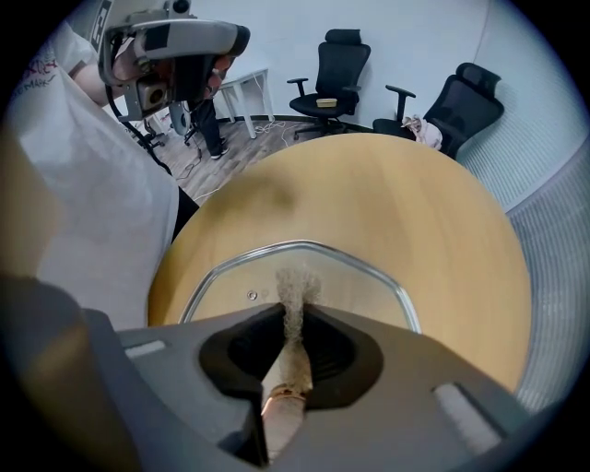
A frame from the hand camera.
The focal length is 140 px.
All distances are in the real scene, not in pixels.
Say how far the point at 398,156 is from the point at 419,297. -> Approximately 0.264 meters.
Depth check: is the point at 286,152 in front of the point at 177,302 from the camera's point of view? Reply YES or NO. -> NO.
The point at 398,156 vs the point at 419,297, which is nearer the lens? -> The point at 419,297.
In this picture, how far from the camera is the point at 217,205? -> Approximately 0.202 meters.
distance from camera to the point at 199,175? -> Approximately 1.357 meters.
